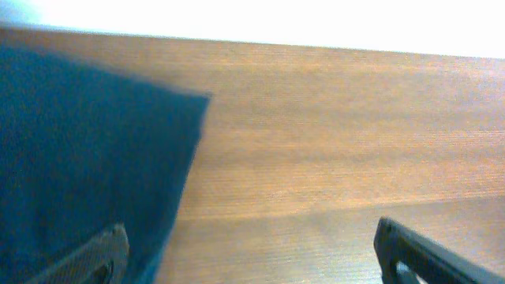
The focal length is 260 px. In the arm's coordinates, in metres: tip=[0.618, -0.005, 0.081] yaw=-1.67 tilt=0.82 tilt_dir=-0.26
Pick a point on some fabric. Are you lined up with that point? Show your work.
Fabric: at (100, 129)
Spot straight below the gripper: (230, 233)
Error right in the image ≈ -0.093 m
Error up in the image ≈ 0.067 m
Image right, in the arm's axes = (cos(yaw), sin(yaw)) = (cos(-1.67), sin(-1.67)) = (-0.099, -0.995)
Image up, in the arm's axes = (-sin(yaw), cos(yaw)) = (0.995, -0.099)
Move = error right × image right + error up × image up = -0.093 × (-0.099, -0.995) + 0.067 × (0.995, -0.099) = (0.076, 0.086) m
Goal = tip + move = (0.618, -0.005) + (0.076, 0.086) = (0.694, 0.081) m
Distance to move = √(0.076² + 0.086²) = 0.115 m
Lined up (within 0.02 m)? 0.115 ≥ 0.02, so no
